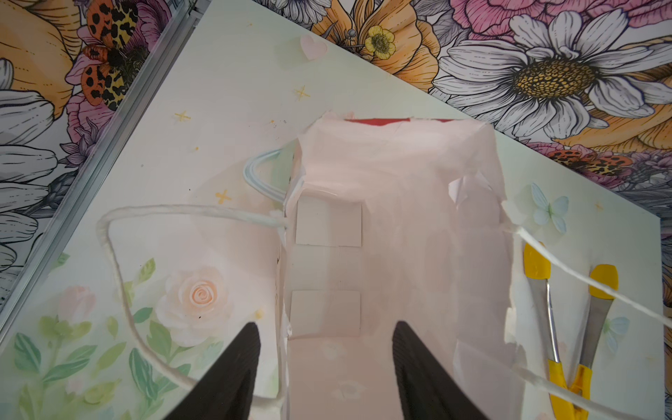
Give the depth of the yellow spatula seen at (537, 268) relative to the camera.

44.5 cm

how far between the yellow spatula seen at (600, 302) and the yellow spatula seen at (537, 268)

17.9 cm

